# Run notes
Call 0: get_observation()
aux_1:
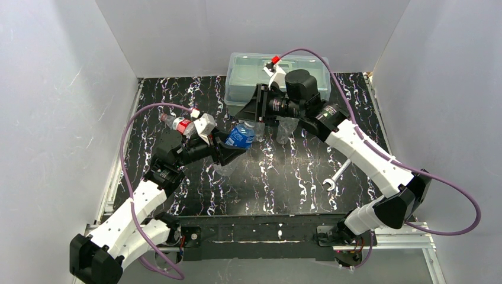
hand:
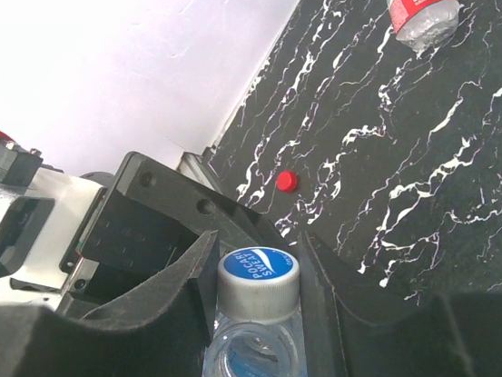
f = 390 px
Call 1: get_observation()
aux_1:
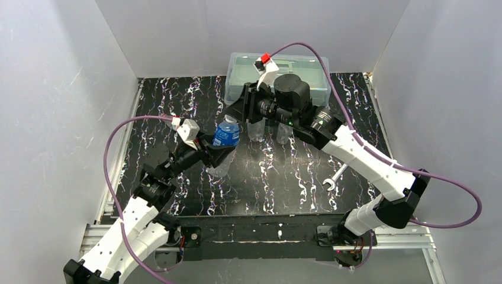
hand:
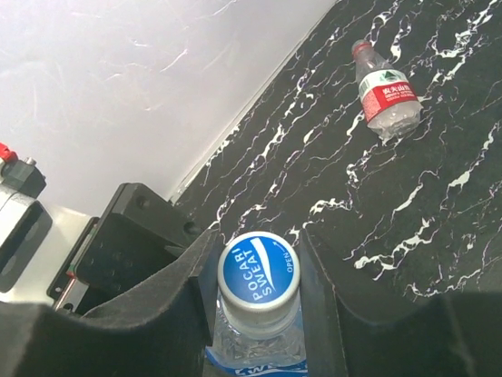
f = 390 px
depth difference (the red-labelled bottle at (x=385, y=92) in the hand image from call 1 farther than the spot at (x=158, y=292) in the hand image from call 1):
439 millimeters
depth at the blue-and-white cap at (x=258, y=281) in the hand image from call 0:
128 millimeters
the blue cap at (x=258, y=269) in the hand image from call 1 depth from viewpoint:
136 millimeters
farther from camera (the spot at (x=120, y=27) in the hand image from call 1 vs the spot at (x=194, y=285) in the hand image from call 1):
the spot at (x=120, y=27) in the hand image from call 1
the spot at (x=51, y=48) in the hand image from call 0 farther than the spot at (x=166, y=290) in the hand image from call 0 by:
503 millimeters
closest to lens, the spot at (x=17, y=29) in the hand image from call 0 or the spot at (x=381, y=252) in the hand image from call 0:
the spot at (x=381, y=252) in the hand image from call 0
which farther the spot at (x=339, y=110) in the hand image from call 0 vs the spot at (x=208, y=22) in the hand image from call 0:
the spot at (x=208, y=22) in the hand image from call 0
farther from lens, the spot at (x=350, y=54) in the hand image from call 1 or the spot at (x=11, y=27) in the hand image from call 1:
the spot at (x=350, y=54) in the hand image from call 1
